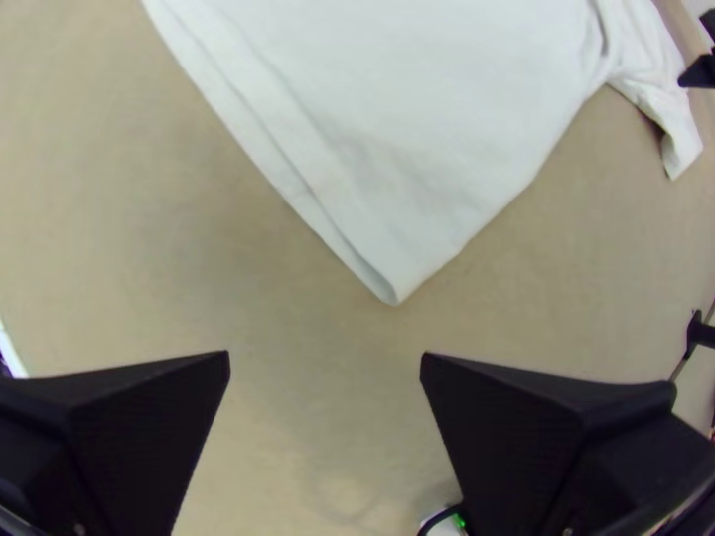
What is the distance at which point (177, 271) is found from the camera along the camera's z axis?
18.0 centimetres

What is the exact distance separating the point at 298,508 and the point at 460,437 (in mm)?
191

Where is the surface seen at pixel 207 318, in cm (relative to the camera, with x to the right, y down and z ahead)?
(-8.7, 2.9, 18.5)

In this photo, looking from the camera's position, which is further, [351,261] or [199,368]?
[351,261]

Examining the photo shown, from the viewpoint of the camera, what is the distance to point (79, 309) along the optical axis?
0.17m

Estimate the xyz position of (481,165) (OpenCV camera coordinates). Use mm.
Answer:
(81, -66, 205)

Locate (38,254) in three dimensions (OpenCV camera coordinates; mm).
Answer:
(-220, -11, 160)

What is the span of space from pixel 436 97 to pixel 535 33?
0.14m

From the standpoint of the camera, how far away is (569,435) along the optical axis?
4.3 centimetres

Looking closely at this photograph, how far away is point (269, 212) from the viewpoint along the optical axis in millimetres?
187

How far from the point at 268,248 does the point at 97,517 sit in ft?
0.54

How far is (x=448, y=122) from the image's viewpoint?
19.9 cm

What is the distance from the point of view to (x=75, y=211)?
0.540 ft

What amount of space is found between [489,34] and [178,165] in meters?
0.24

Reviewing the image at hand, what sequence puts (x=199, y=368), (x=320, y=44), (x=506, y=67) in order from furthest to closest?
(x=506, y=67), (x=320, y=44), (x=199, y=368)

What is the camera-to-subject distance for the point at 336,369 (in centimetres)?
19.9

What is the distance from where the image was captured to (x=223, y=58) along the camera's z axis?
0.571 ft

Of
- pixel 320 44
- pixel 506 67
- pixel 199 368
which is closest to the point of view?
pixel 199 368

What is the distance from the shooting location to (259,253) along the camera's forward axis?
187 mm

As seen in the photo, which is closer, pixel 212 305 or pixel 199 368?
pixel 199 368

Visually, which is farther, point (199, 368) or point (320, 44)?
point (320, 44)

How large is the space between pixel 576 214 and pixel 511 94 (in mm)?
101

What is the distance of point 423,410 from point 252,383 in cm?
11.1
